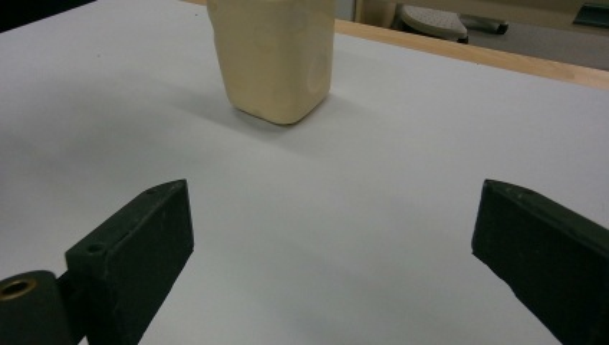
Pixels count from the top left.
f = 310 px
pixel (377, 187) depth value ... 0.228 m.
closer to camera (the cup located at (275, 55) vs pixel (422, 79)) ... The cup located at (275, 55).
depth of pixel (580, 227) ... 0.066 m.
